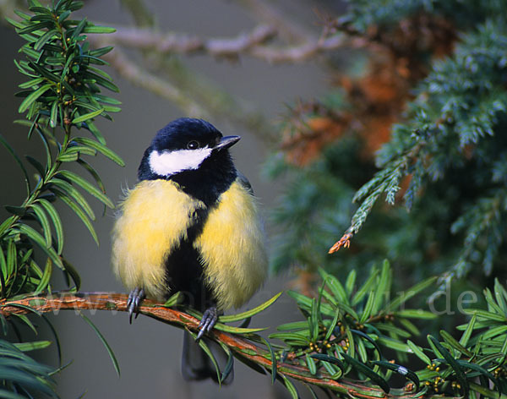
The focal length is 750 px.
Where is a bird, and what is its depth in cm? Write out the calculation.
Pixel: (190, 232)
Endpoints: (185, 117), (198, 379)
Size in the image = sqrt((198 - 185)^2 + (379 - 117)^2) = 262 px
Real size ≈ 10.5 cm
Distance = focal length * real size / size in the image = 750 * 10.5 / 262 = 30.1 cm
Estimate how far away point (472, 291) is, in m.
0.306
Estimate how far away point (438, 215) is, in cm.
32.1
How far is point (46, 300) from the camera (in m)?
0.225
